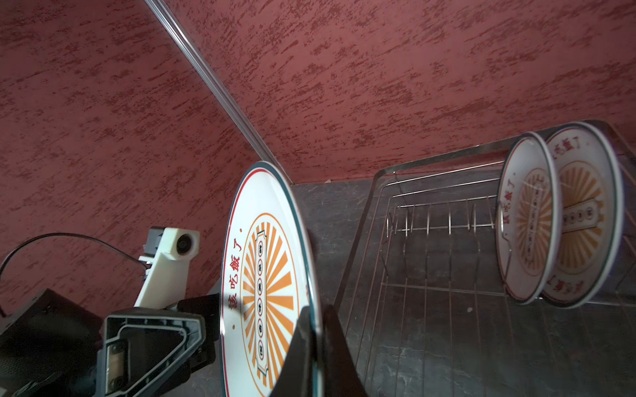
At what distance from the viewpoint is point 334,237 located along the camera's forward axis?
0.561m

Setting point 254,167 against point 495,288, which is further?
point 495,288

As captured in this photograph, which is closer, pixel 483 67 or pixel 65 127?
pixel 483 67

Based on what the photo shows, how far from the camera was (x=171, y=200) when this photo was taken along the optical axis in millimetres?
680

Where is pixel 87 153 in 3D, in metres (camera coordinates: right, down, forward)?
(-0.565, -0.093, 0.555)

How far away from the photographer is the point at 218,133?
780 mm

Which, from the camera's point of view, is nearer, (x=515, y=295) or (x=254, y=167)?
(x=254, y=167)

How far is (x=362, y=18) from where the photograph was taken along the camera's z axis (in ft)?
1.349

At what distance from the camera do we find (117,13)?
60.0cm

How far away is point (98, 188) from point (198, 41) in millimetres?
482

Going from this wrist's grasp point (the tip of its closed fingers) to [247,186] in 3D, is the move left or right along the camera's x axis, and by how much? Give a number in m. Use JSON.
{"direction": "left", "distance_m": 0.053}

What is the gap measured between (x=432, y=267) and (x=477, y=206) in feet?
0.468

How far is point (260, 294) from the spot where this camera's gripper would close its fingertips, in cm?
8.0

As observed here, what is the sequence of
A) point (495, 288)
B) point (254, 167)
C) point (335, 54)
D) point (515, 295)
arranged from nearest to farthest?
point (254, 167) < point (515, 295) < point (495, 288) < point (335, 54)

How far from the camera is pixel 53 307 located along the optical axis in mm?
203

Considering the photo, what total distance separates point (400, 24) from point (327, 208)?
43.8 cm

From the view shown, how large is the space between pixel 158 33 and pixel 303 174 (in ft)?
1.999

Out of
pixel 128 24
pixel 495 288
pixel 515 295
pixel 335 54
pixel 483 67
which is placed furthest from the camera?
pixel 128 24

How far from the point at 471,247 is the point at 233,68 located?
2.439 ft

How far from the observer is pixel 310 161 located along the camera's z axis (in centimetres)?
79.9

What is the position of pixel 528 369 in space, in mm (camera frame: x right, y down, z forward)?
(233, 180, 242)

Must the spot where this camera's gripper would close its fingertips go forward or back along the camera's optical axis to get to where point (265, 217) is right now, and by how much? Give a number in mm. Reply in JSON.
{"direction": "forward", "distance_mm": 67}

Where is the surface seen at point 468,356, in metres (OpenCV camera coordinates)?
(0.191, 0.190, 0.275)

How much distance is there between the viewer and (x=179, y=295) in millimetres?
246

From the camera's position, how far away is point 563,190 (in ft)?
0.805

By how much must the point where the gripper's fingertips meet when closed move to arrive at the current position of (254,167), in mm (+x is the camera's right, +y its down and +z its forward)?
(-43, -68, 71)
